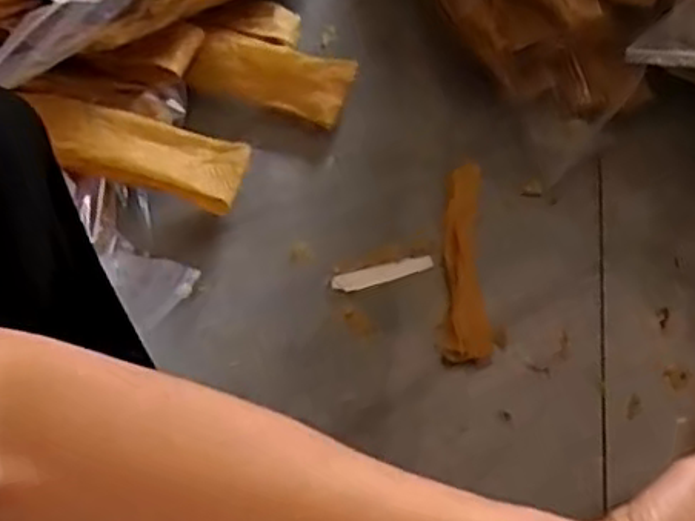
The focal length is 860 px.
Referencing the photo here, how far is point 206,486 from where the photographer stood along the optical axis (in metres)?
0.295

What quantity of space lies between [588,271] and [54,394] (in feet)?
2.172

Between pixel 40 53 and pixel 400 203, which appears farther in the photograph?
pixel 400 203

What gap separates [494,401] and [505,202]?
0.219 meters

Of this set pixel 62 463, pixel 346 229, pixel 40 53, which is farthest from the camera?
pixel 346 229

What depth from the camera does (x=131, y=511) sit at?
291 mm

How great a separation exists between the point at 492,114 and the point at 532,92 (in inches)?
1.94

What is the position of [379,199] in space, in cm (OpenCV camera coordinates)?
(3.5, -6.5, 90.5)

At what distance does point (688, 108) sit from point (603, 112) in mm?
88

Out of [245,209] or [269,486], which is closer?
[269,486]

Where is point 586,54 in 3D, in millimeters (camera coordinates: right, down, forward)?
(251, -216, 877)

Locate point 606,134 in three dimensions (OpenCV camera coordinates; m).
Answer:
(0.280, -0.137, 0.902)

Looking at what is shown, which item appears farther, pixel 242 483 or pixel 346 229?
pixel 346 229

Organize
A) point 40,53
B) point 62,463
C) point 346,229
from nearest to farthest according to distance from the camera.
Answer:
point 62,463, point 40,53, point 346,229

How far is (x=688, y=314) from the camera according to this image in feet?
2.707

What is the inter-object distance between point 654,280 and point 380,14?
44.9cm

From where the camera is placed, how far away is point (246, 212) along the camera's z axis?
3.036 ft

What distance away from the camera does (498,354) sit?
0.819 m

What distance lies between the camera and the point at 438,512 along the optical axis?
0.308m

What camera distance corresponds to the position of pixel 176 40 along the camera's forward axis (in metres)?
0.922

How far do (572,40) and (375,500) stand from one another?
0.687m

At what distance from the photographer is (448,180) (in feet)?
2.972

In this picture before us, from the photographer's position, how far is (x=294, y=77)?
94.8 cm
